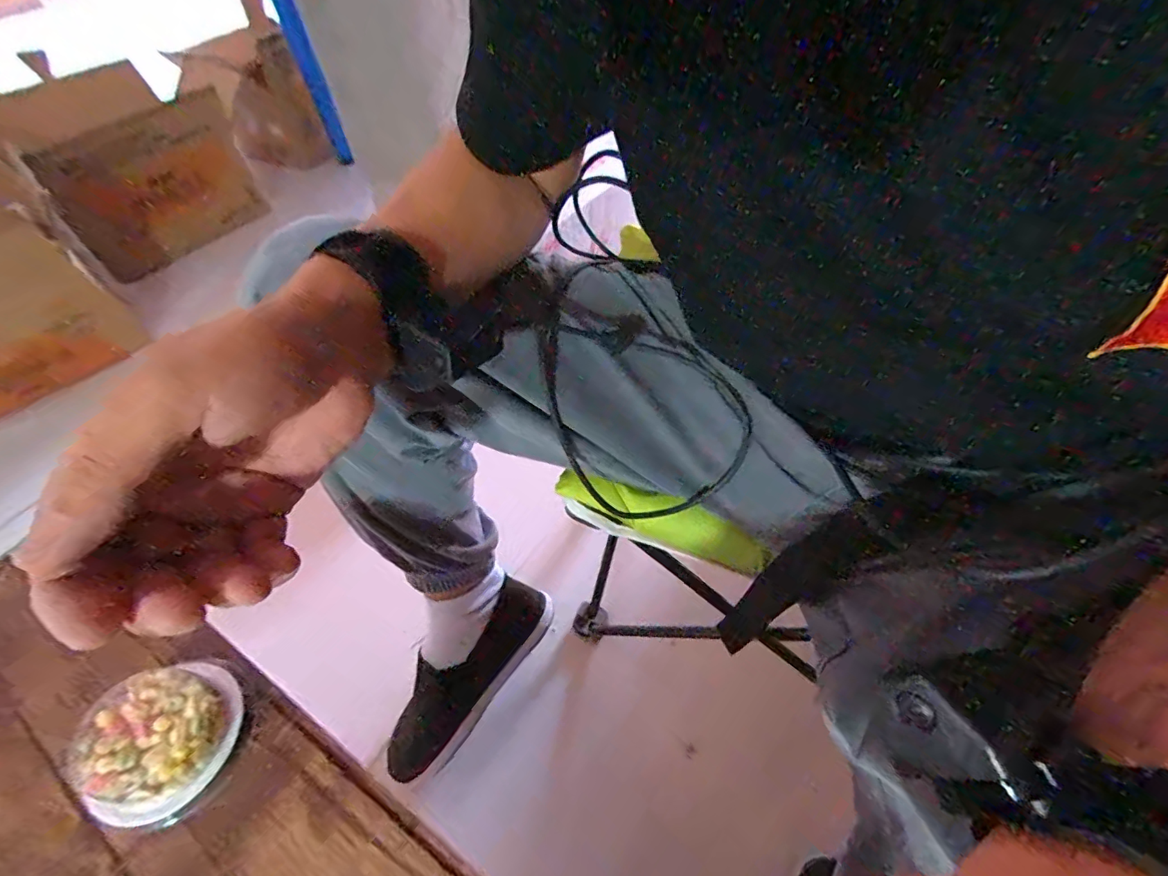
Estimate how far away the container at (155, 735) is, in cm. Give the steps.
Edge pixels: (69, 745), (236, 745)
Real span ~ 7.8 cm
Span in pixels = 236 - 69 = 167 px
Focal length ~ 510 px
Distance from the camera = focal length * real span / span in pixels = 510 * 7.8 / 167 = 23.8 cm
